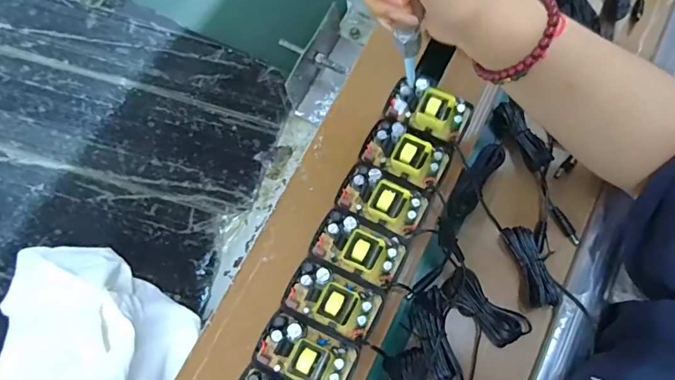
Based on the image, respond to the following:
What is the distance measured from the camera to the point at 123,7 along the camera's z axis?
50.1 cm

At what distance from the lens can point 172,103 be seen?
45.6 cm

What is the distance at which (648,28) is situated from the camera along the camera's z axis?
447 mm

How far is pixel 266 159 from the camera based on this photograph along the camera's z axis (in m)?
0.433

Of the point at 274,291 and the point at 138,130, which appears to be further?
the point at 138,130

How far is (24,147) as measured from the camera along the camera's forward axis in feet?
1.481

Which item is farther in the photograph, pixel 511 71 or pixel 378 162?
pixel 378 162

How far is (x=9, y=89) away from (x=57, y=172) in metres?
0.105

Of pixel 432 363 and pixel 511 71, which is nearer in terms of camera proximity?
pixel 511 71

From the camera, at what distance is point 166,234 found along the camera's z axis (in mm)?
412

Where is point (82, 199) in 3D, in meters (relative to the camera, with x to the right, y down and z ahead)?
(-0.225, 0.010, 0.430)

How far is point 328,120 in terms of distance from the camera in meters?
0.388

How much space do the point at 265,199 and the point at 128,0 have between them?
264mm

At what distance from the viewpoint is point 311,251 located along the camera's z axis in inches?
13.39

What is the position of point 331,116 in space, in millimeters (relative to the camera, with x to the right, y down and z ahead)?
(-3, -62, 389)

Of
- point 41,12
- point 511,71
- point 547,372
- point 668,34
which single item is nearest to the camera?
point 511,71

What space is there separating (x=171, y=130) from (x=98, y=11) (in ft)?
0.526

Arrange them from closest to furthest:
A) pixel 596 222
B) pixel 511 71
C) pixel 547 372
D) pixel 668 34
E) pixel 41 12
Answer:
pixel 511 71 → pixel 547 372 → pixel 596 222 → pixel 668 34 → pixel 41 12

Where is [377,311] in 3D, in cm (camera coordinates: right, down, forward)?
(3.0, 8.9, 32.2)

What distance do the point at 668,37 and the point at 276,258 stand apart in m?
0.453

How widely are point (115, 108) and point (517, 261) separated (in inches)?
15.70

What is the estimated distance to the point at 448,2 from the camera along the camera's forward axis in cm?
23.1

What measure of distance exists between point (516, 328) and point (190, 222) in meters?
0.297
